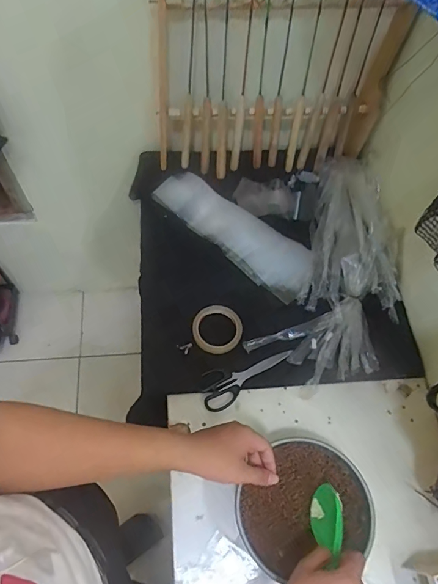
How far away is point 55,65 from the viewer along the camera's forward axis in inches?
33.13

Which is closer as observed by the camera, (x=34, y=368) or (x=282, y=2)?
(x=282, y=2)

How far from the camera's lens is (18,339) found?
144.6 centimetres

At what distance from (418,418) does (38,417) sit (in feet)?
2.166

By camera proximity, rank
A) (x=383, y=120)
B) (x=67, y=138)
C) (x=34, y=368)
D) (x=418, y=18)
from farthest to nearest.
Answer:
(x=34, y=368), (x=67, y=138), (x=383, y=120), (x=418, y=18)

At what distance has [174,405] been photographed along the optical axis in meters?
0.731

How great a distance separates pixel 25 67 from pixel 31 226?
0.571 metres

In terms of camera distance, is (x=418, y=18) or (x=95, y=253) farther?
(x=95, y=253)

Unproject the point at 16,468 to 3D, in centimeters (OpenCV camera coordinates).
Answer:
(-20.6, 17.9, 39.5)

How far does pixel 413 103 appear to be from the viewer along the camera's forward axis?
909mm

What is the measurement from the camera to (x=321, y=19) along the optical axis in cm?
77.9

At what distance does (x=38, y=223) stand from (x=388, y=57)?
3.427ft

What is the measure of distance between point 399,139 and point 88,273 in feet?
3.516

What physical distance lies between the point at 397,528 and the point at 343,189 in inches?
25.76

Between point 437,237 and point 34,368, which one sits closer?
point 437,237

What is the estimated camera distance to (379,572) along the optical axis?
62.4 centimetres

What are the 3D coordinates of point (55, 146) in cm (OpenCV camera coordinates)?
(-43.3, -38.0, 107.3)

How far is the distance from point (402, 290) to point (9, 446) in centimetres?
75.6

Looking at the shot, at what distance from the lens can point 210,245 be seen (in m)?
0.857

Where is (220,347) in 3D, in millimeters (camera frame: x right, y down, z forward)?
(2, 109, 776)

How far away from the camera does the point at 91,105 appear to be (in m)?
1.001

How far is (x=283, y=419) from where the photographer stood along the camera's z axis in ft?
2.418

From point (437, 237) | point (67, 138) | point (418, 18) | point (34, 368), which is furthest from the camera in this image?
point (34, 368)
